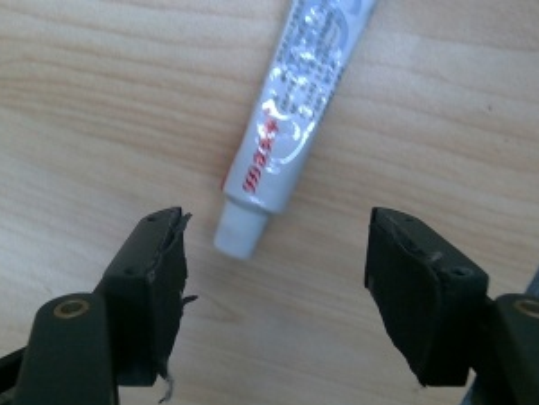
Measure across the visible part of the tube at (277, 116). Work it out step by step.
True size ≈ 1.8 cm
Endpoints: (256, 107), (313, 133)
Apparent size = sqrt((313 - 256)^2 + (133 - 107)^2) = 63 px
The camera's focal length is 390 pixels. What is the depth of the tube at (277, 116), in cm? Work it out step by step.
Depth = focal length * true size / apparent size = 390 * 1.8 / 63 = 11.1 cm
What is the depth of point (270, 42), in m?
0.124
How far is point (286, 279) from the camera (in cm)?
14.5
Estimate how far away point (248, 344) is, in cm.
15.1
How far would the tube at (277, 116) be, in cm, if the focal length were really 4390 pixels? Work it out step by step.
Depth = focal length * true size / apparent size = 4390 * 1.8 / 63 = 125.4 cm
